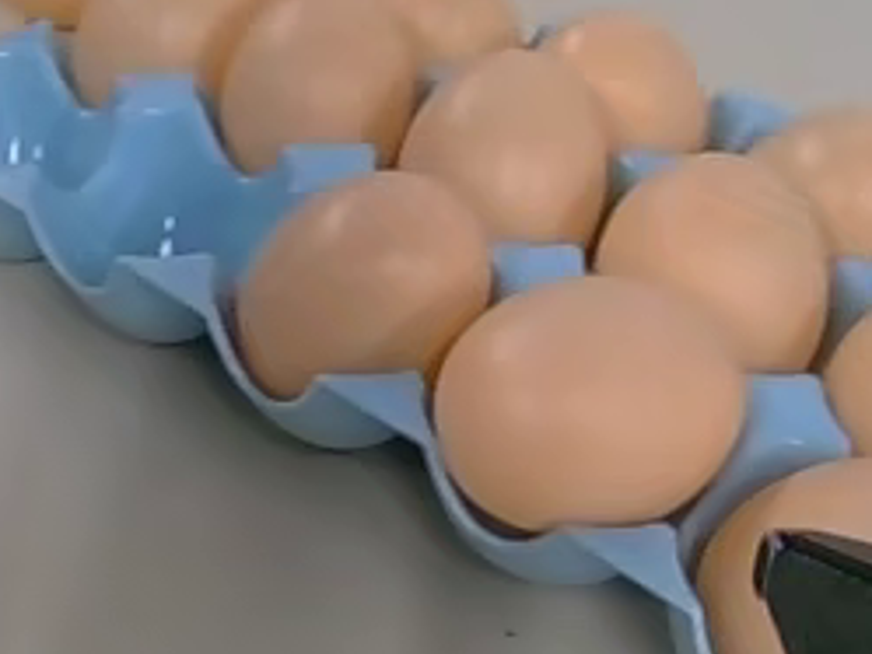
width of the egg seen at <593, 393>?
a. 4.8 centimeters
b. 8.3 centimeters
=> a
